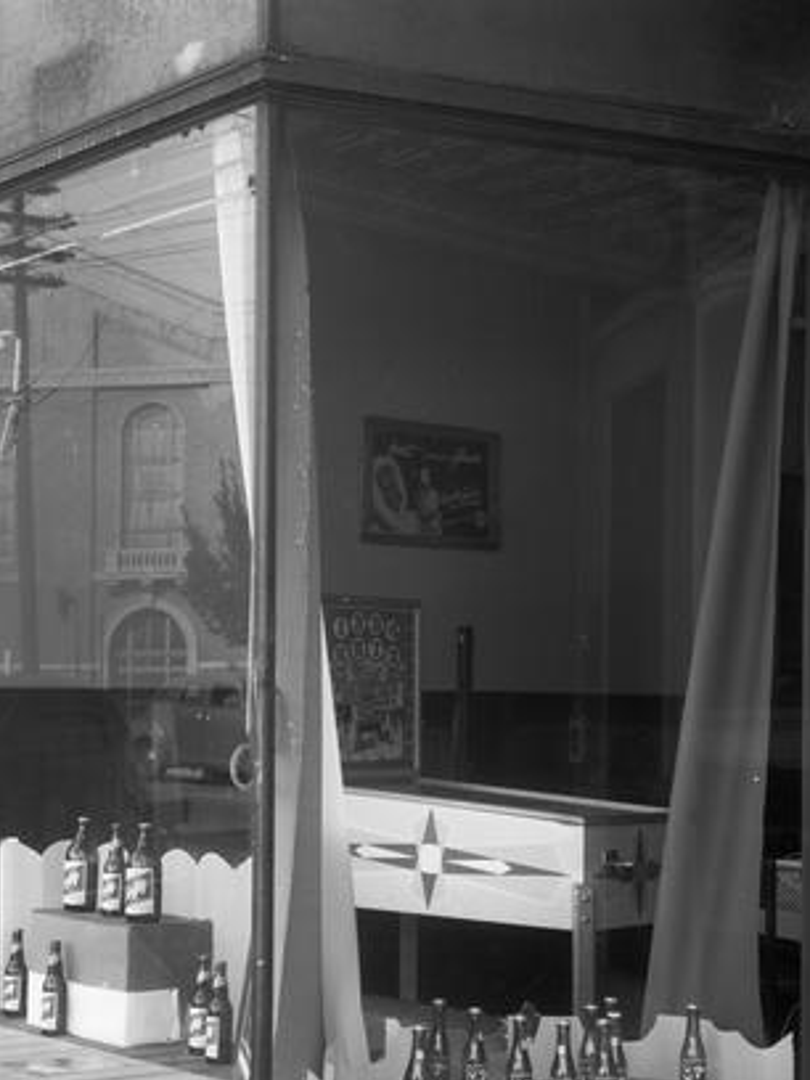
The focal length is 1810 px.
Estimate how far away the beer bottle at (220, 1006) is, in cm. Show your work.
Endpoints: (220, 961), (218, 1064)
Actual size ≈ 26.5 cm
Apparent size = √((220 - 218)² + (1064 - 961)²) = 103 px
Depth = focal length · actual size / apparent size = 1810 · 26.5 / 103 = 465.7 cm
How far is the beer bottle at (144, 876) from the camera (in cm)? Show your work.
Endpoints: (145, 821), (140, 919)
Actual size ≈ 27.4 cm
Apparent size = √((145 - 140)² + (919 - 821)²) = 98 px
Depth = focal length · actual size / apparent size = 1810 · 27.4 / 98 = 506.1 cm
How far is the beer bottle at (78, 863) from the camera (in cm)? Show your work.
Endpoints: (81, 815), (78, 911)
Actual size ≈ 28.2 cm
Apparent size = √((81 - 78)² + (911 - 815)²) = 96 px
Depth = focal length · actual size / apparent size = 1810 · 28.2 / 96 = 531.7 cm
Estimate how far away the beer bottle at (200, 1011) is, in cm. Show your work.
Endpoints: (206, 954), (193, 1055)
Actual size ≈ 26.7 cm
Apparent size = √((206 - 193)² + (1055 - 954)²) = 102 px
Depth = focal length · actual size / apparent size = 1810 · 26.7 / 102 = 473.8 cm
